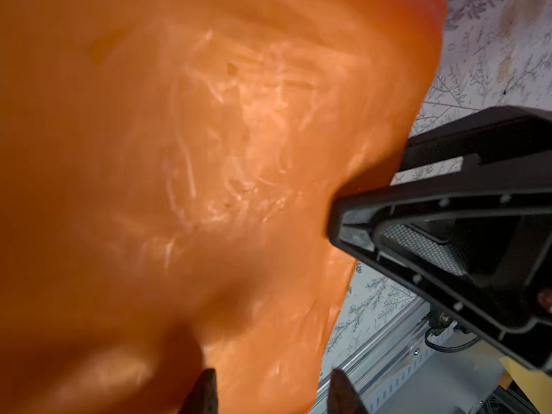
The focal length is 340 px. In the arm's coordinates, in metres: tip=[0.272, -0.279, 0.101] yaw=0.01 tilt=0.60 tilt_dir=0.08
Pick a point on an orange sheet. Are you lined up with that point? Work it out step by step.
Orange sheet: at (114, 64)
Where the gripper would land, going straight down: (246, 354)
Error right in the image ≈ -0.024 m
Error up in the image ≈ 0.079 m
Image right, in the arm's axes = (cos(yaw), sin(yaw)) = (cos(0.01), sin(0.01)) = (1.000, 0.010)
Image up, in the arm's axes = (-sin(yaw), cos(yaw)) = (-0.010, 1.000)
Move = error right × image right + error up × image up = -0.024 × (1.000, 0.010) + 0.079 × (-0.010, 1.000) = (-0.025, 0.079) m
Goal = tip + move = (0.272, -0.279) + (-0.025, 0.079) = (0.247, -0.200) m
Length of the move = √((-0.025)² + 0.079²) = 0.083 m
Lined up (within 0.02 m)? 0.083 ≥ 0.02, so no
